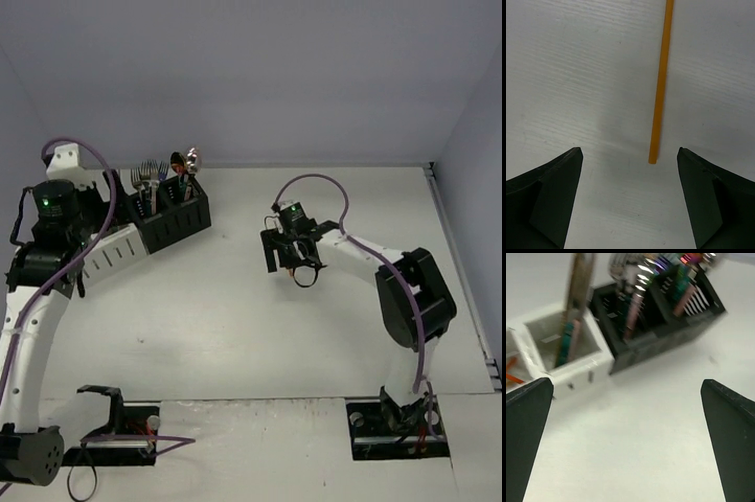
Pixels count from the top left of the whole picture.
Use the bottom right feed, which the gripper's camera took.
1. left or right of the gripper, the black perforated caddy near column 645, row 340?
1. left
2. right
2. right
2. Determine if the end effector, advanced 0.08 m along its pointing direction, would still be short of the black perforated caddy near column 645, row 340.
1. Yes
2. No
1. Yes
